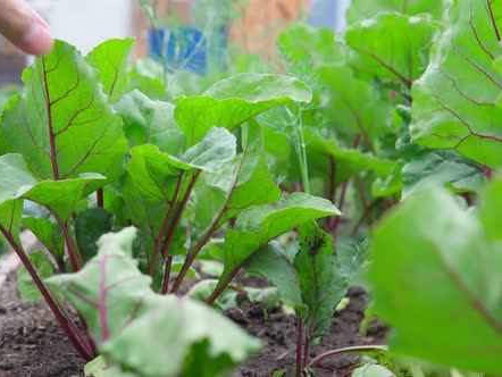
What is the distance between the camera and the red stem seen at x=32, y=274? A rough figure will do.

0.82 m

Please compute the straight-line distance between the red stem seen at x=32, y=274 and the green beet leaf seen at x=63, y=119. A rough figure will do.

0.14 m

